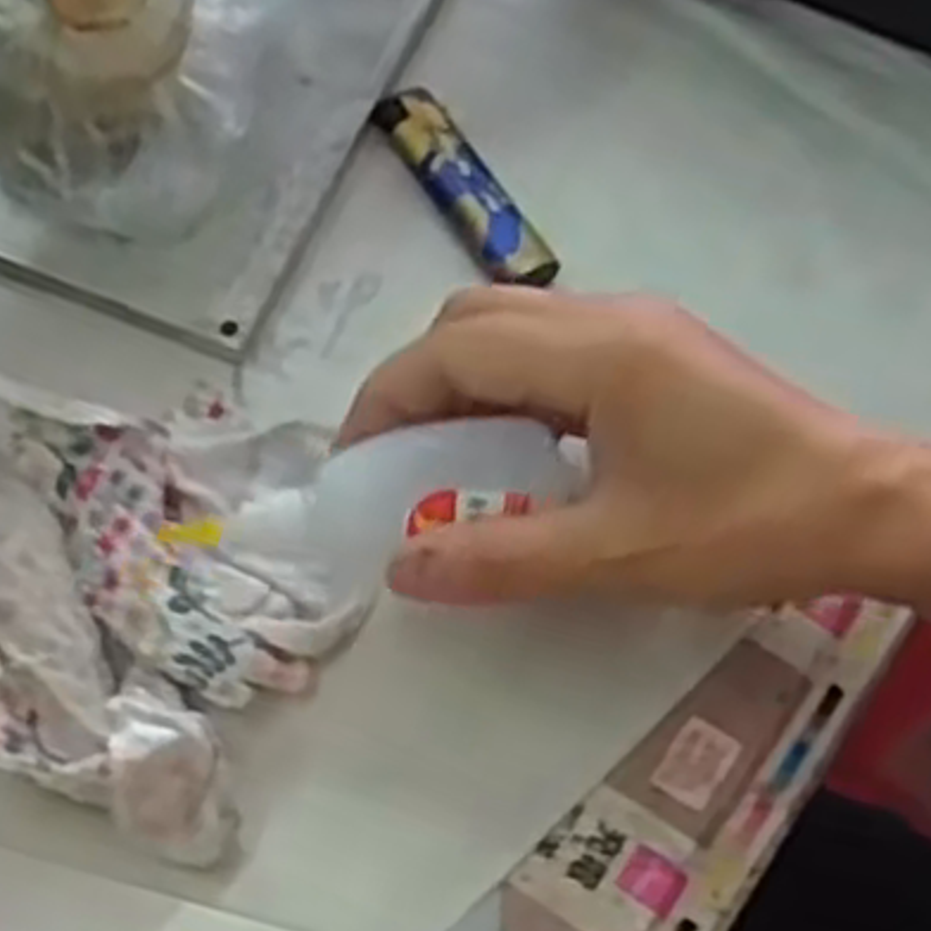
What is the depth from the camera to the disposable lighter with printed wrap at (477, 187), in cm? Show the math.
Edge pixels: (391, 93), (536, 287)
Real size across the line of sight ≈ 7.4 cm
Apparent size = √((536 - 391)² + (287 - 93)²) = 242 px
Focal length ≈ 1570 px
Distance = focal length · real size / apparent size = 1570 · 7.4 / 242 = 48.0 cm
